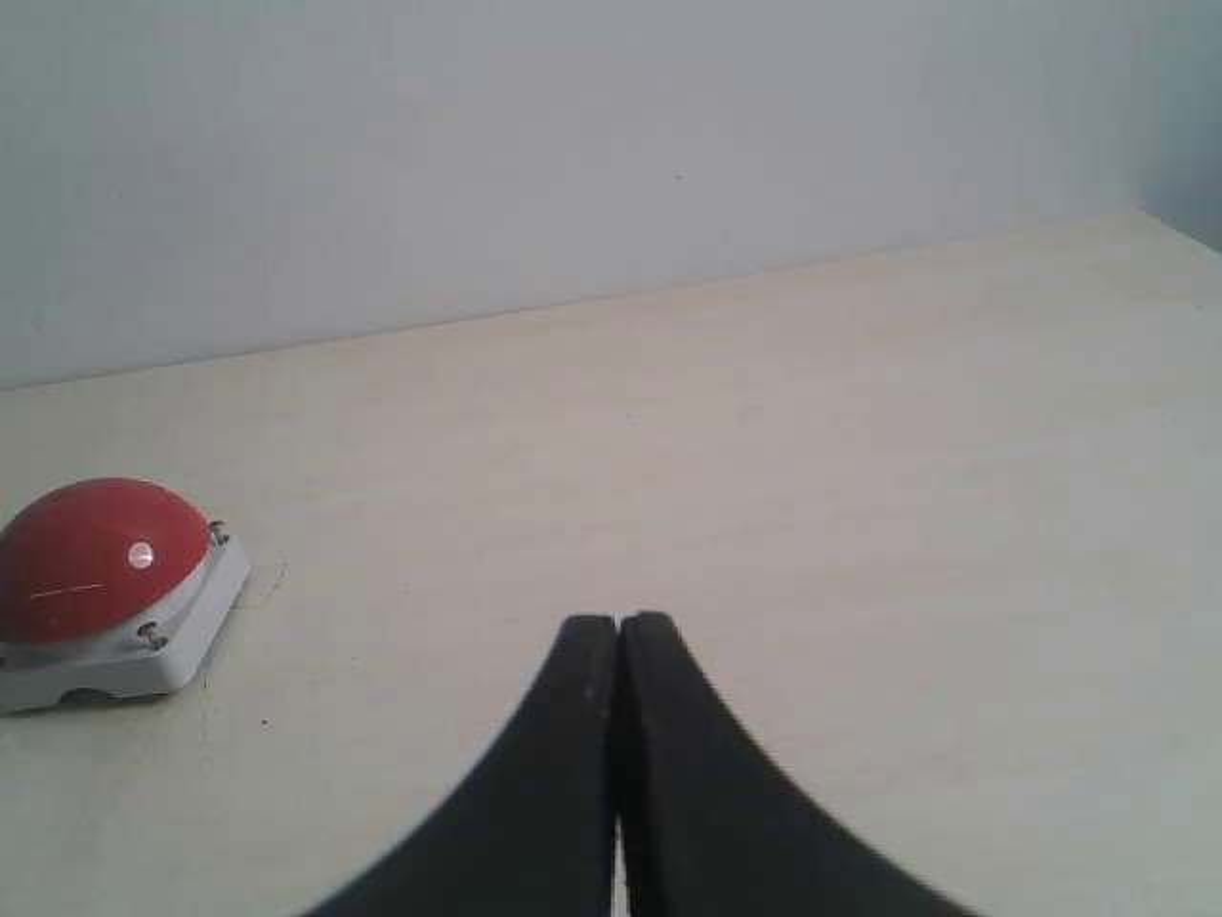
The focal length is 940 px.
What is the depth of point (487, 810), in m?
0.074
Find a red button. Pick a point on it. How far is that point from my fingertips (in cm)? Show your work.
Where the fingertips would meet: pixel (620, 682), depth ≈ 12.0 cm
Red button: pixel (96, 554), depth ≈ 37.9 cm
Forward = object depth − fingertip depth = 37.9 − 12.0 = 25.9 cm
Right of the fingertips ≈ -20.6 cm
Down from the fingertips ≈ 2.1 cm
Total distance = √(forward² + right² + down²) = √(25.9² + (-20.6)² + 2.1²) = 33.2 cm
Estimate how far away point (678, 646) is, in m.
0.104
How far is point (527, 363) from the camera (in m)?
0.617
